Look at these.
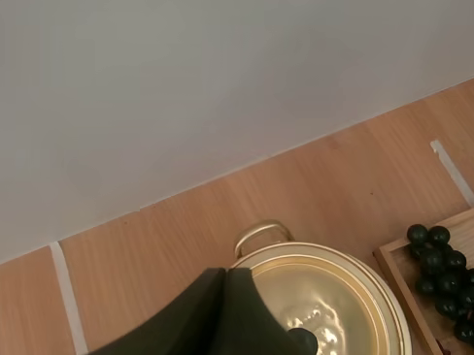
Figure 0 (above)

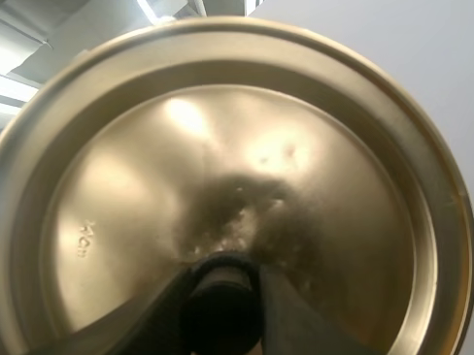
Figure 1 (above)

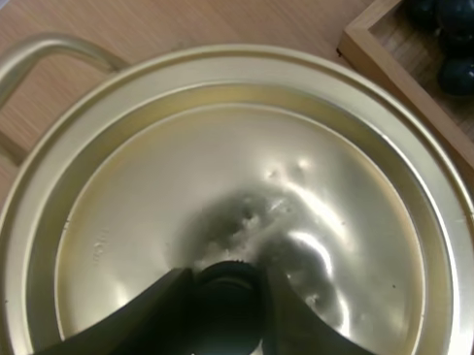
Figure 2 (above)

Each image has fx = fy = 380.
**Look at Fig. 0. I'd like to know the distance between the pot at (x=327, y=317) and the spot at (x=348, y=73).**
It comes to 10.4 inches.

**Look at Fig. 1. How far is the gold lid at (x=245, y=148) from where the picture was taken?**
The gold lid at (x=245, y=148) sits about 6.2 inches away.

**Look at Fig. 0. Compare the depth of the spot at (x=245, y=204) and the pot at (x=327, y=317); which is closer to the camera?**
Going with the pot at (x=327, y=317).

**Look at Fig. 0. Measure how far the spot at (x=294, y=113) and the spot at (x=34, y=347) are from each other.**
16.0 inches

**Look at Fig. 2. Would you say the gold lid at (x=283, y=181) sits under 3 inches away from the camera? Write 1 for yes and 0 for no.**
0

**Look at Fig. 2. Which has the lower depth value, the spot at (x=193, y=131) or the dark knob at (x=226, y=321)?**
The dark knob at (x=226, y=321) is closer.

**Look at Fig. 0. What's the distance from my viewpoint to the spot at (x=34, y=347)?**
Depth: 17.5 inches.

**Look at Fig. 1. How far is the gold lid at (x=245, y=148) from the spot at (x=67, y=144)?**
Approximately 2.8 inches.

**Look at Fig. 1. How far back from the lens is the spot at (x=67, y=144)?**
I'd say 6.2 inches.

